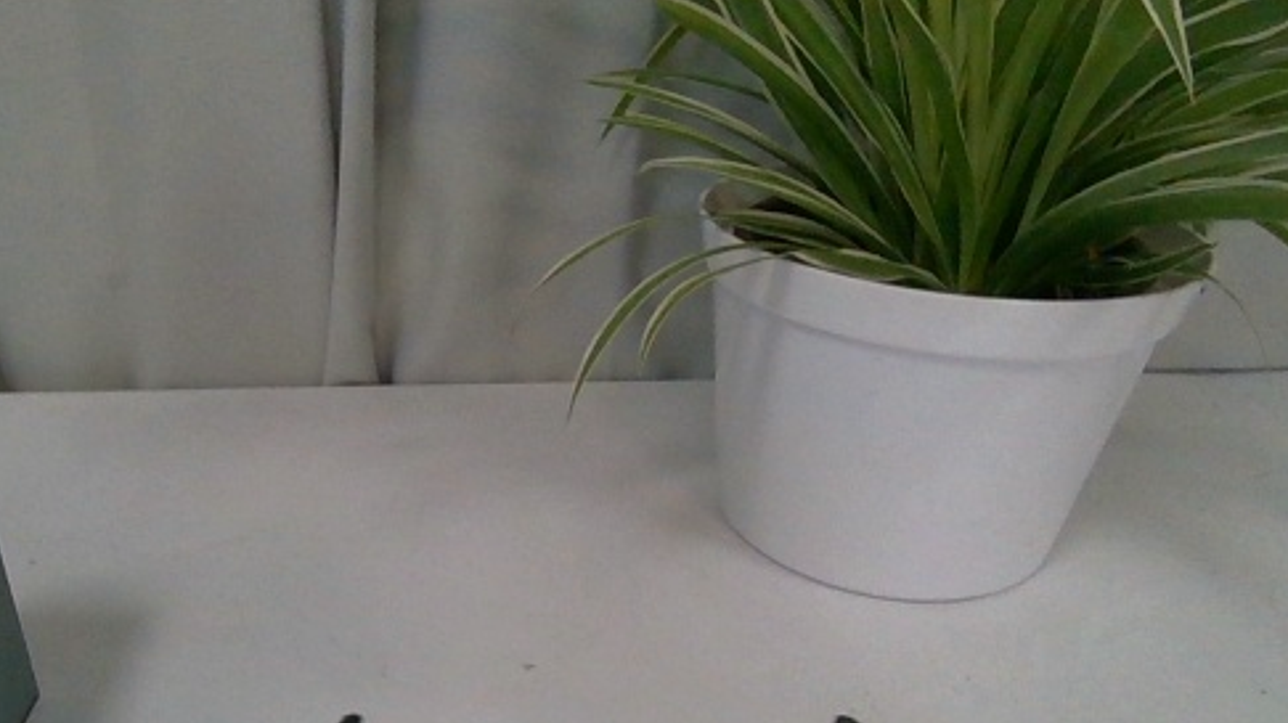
Prompt: The green plant is the goal: which vertical direction on screen gets the white pot near (x=907, y=435) there?
Response: Up.

Prompt: Assess: is the white pot near (x=907, y=435) too wide for a finger spread of 100 millimetres?
Response: Yes.

